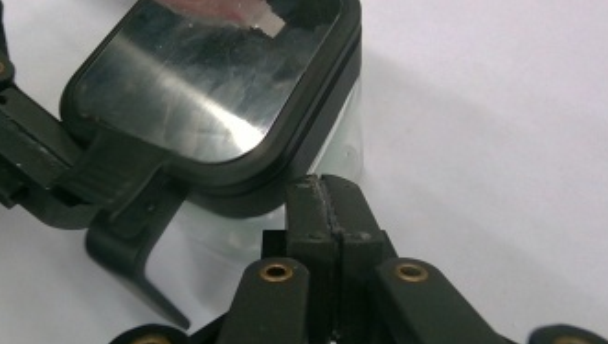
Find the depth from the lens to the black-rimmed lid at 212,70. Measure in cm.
11.8 cm.
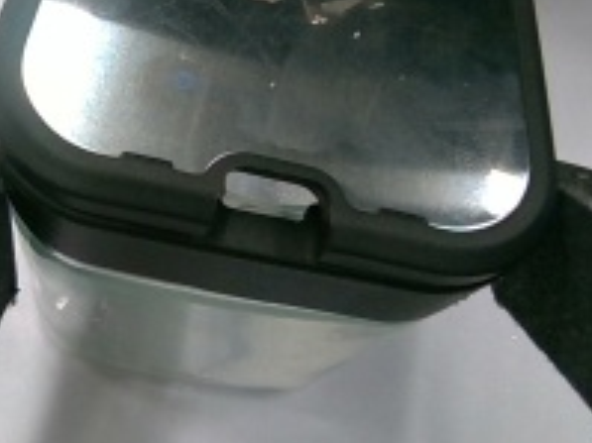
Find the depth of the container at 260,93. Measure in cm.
8.0 cm.
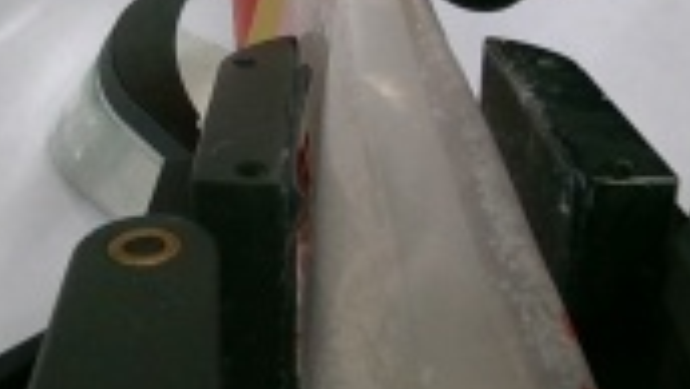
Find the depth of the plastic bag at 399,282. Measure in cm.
7.6 cm.
